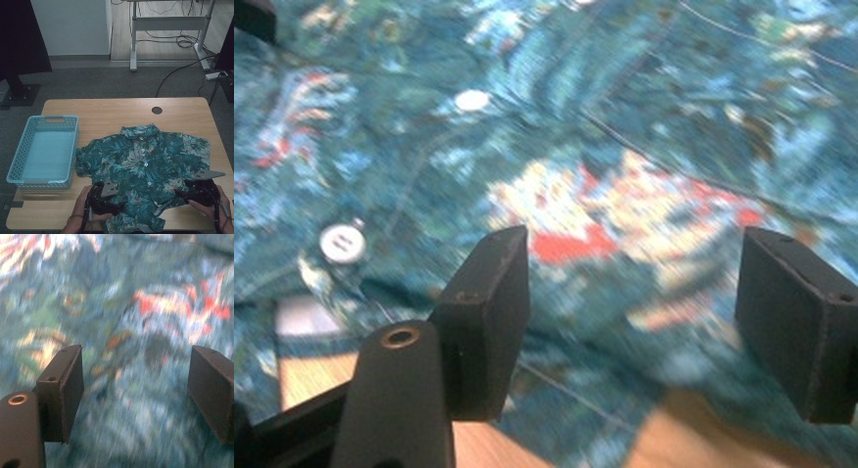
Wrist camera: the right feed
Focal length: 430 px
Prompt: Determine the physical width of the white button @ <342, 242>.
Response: 17 millimeters

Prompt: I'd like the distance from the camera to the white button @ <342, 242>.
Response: 156 millimeters

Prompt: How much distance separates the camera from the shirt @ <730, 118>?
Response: 160 millimeters

